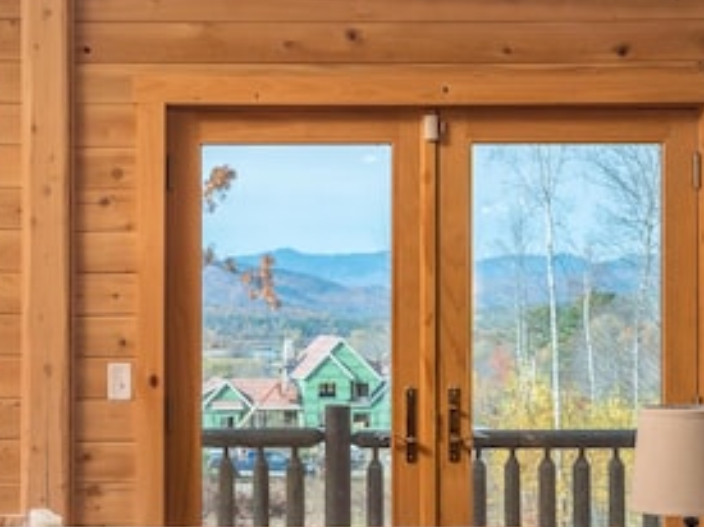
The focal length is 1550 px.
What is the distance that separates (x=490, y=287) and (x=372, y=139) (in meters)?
0.60

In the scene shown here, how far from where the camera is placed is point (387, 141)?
4974 mm

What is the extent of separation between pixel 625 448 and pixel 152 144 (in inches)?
70.5

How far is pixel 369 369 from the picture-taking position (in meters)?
4.99

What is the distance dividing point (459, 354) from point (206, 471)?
2.91ft

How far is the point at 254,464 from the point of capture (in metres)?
4.96

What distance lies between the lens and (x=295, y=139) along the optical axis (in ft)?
16.2

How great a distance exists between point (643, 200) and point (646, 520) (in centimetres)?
102

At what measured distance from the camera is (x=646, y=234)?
507 cm

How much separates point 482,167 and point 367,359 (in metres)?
0.71

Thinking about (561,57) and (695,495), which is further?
(561,57)

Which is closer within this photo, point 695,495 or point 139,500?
point 695,495

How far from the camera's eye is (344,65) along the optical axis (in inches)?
193

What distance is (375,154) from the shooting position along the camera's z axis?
196 inches

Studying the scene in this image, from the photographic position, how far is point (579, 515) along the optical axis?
16.4 feet

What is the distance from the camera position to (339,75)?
16.0 ft

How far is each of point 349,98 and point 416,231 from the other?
1.56 ft

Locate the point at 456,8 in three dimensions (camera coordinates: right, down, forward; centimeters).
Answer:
(32, -79, 493)

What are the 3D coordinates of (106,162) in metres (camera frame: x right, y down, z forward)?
(-0.76, -0.32, 4.81)

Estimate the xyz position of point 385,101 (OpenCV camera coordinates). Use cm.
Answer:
(10, -50, 488)
